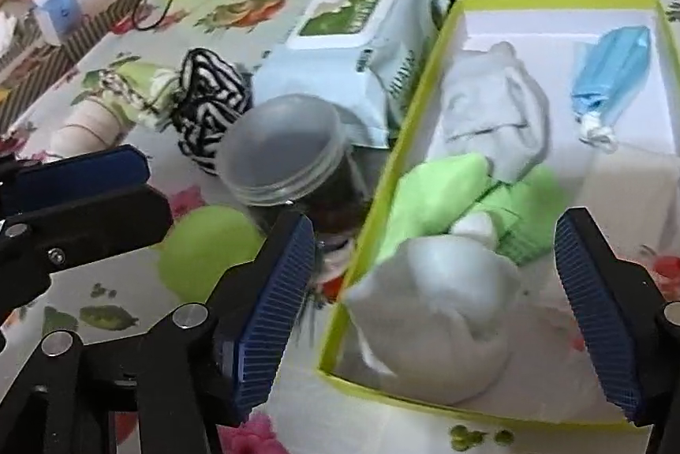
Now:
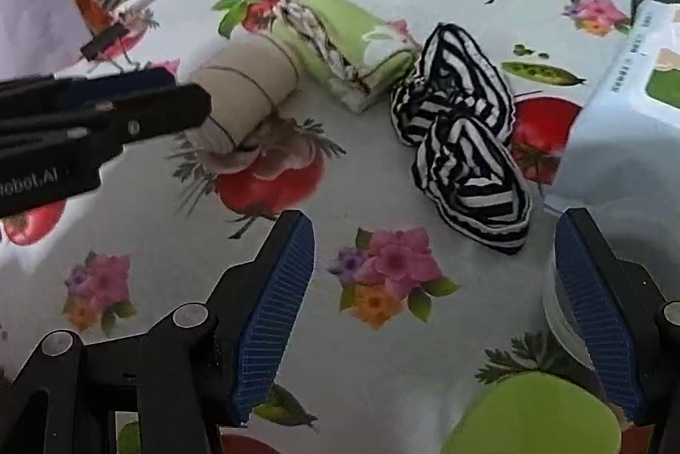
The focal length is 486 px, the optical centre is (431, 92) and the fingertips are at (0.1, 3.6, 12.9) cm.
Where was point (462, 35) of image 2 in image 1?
[208, 54]
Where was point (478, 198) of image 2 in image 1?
[212, 144]
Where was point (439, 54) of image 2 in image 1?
[194, 71]
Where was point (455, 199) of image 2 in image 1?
[200, 150]
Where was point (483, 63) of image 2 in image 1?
[223, 66]
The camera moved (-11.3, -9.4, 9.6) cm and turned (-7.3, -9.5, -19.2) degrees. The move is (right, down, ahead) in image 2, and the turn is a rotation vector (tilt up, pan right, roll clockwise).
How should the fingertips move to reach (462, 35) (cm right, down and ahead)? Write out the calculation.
In image 1: (208, 54)
Lens distortion: too large to triangulate
Depth: about 28.9 cm
Right of the camera = (x - centre x) * depth / focal length = (462 - 431) * 28.9 / 486 = 1.8 cm
Down from the camera = (y - centre y) * depth / focal length = (35 - 92) * 28.9 / 486 = -3.4 cm
From the fingertips = (right, down, depth) - fingertips = (1.8, -3.4, 28.9) - (0.1, 3.6, 12.9) = (1.7, -7.0, 16.0) cm
Would the fingertips close on that exact spot? no
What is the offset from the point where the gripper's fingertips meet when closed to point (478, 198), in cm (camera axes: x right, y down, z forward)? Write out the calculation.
In image 1: (212, 144)
Lens distortion: large, but it has little effect on this depth
With the camera's turn undone = (212, 144) rotated by (7.3, 9.5, 19.2) degrees = (307, 24)
Disparity in y = 24 - 198 = -174 px
Pixels from centre = 24 - 92 = -68 px
Depth = (focal length * move down - pixels from centre * move ahead) / disparity = (486 * (-9.4) - (-68) * 9.6) / (-174) = (-4568.4 - (-652.8)) / (-174) = -3915.6 / (-174) = 22.5 cm
Right of the camera = (x - centre x) * depth / focal length = (478 - 431) * 22.5 / 486 = 2.2 cm
Down from the camera = (y - centre y) * depth / focal length = (198 - 92) * 22.5 / 486 = 4.9 cm
From the fingertips = (right, down, depth) - fingertips = (2.2, 4.9, 22.5) - (0.1, 3.6, 12.9) = (2.1, 1.3, 9.6) cm
Would the fingertips close on that exact spot? no
